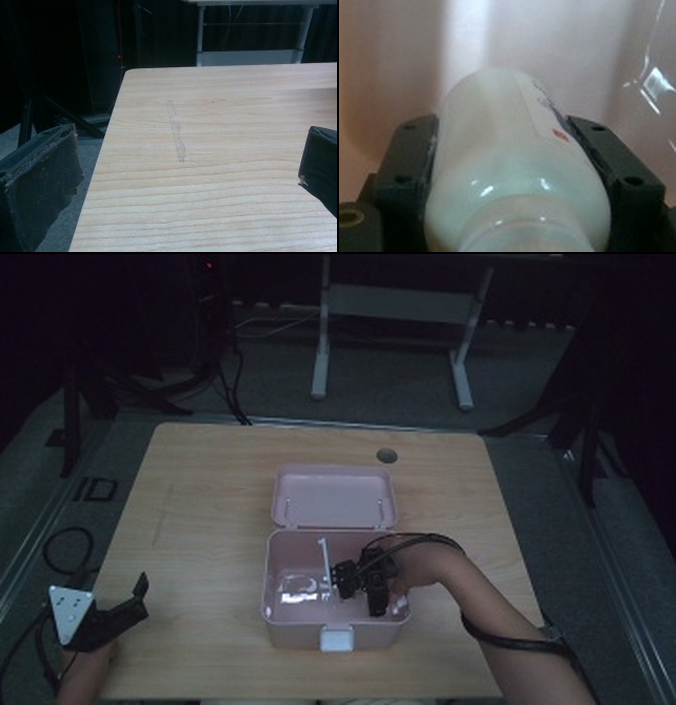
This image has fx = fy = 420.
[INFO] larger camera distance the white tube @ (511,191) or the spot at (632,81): The spot at (632,81)
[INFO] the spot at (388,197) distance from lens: 7.4 centimetres
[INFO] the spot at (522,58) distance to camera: 14.2 centimetres
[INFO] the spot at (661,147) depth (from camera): 15.8 centimetres
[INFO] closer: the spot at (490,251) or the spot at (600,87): The spot at (490,251)
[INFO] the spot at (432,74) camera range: 14.3 centimetres
